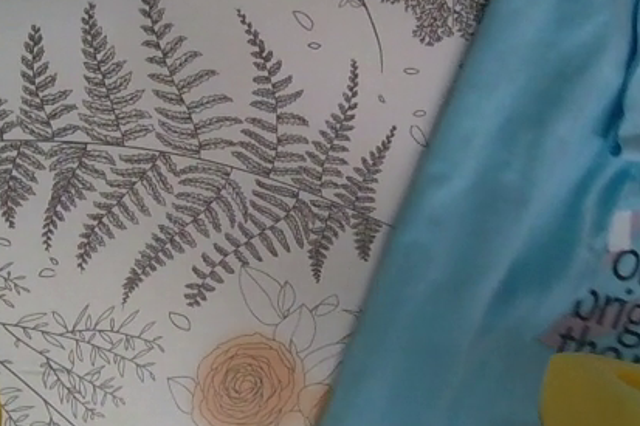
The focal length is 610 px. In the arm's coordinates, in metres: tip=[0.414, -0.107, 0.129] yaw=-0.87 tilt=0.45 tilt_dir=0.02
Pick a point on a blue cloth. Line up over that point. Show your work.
Blue cloth: at (574, 213)
Going straight down, the gripper lands at: (169, 234)
Gap right in the image ≈ 0.159 m
Gap up in the image ≈ -0.004 m
Image right, in the arm's axes = (cos(yaw), sin(yaw)) = (cos(-0.87), sin(-0.87)) = (0.645, -0.764)
Image up, in the arm's axes = (-sin(yaw), cos(yaw)) = (0.764, 0.645)
Move = gap right × image right + gap up × image up = 0.159 × (0.645, -0.764) + (-0.004) × (0.764, 0.645) = (0.099, -0.124) m
Target = tip + move = (0.414, -0.107) + (0.099, -0.124) = (0.513, -0.231) m
Distance to move = √(0.099² + (-0.124)²) = 0.159 m
Already lined up (within 0.02 m)? 0.159 ≥ 0.02, so no
